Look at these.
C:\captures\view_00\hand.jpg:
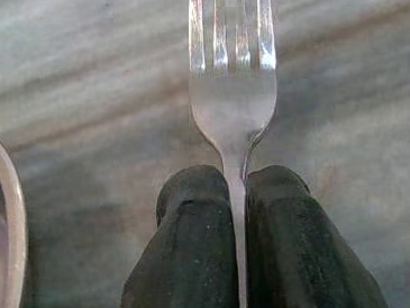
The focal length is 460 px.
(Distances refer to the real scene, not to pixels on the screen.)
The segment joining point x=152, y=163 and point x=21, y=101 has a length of 0.086m.
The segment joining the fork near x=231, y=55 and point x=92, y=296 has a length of 0.079m.
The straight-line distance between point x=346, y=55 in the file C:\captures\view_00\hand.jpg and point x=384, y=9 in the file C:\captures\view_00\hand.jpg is 0.022m.
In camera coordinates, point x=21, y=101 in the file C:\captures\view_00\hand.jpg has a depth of 0.196m.
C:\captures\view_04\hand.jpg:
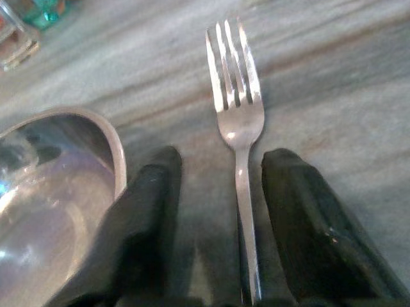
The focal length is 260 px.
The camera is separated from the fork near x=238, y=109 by 0.131m.
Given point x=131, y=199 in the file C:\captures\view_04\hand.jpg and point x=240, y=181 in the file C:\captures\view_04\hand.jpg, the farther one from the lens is point x=240, y=181 in the file C:\captures\view_04\hand.jpg.
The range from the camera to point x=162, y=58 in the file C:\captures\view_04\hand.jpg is 0.192m.
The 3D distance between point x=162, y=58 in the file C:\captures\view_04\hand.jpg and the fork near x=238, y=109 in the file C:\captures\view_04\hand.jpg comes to 0.091m.
